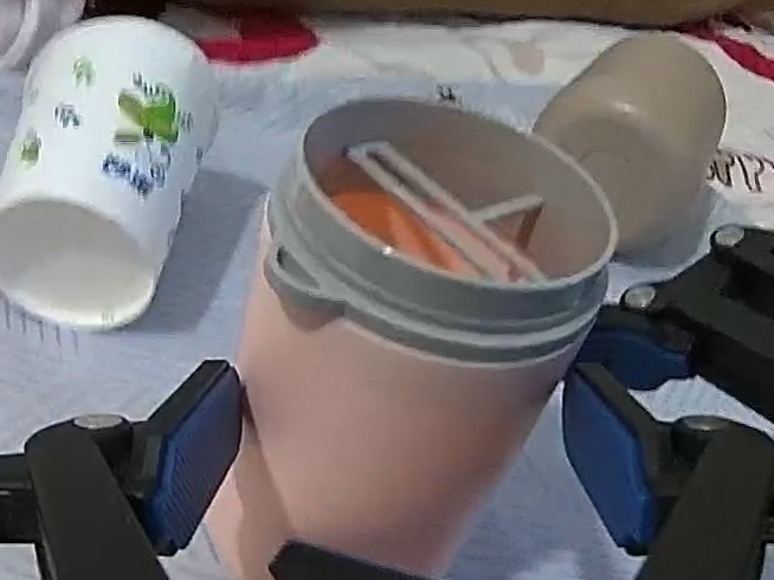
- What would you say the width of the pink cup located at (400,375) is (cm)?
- Approx. 5.4 cm
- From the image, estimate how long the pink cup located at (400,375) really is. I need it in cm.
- Approx. 8.9 cm
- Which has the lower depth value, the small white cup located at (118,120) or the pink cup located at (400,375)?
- The pink cup
